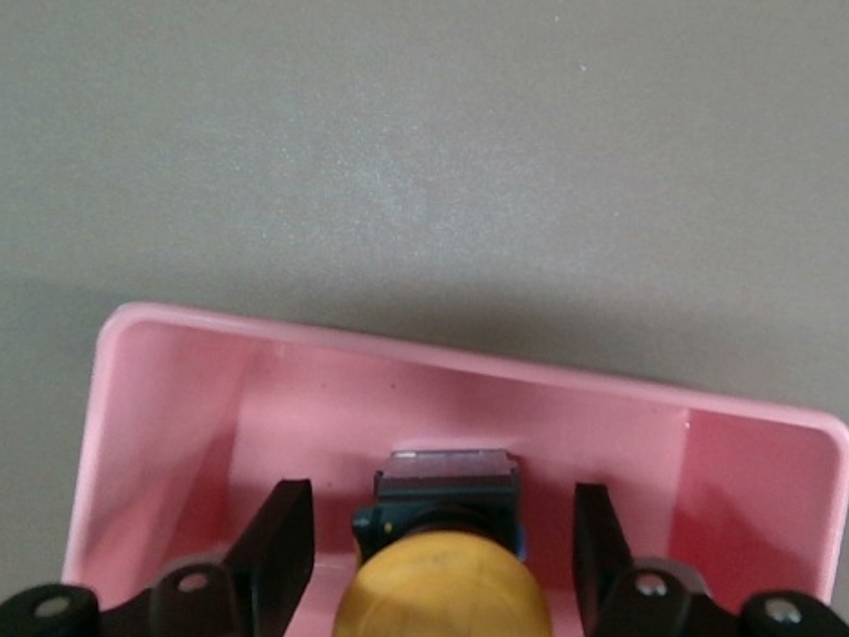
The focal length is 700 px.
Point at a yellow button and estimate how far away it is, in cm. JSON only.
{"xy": [443, 614], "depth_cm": 11.8}
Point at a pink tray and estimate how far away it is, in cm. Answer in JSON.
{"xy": [213, 405], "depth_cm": 17.4}
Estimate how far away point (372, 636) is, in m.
0.12
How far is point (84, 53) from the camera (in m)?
0.20
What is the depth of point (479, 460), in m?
0.19
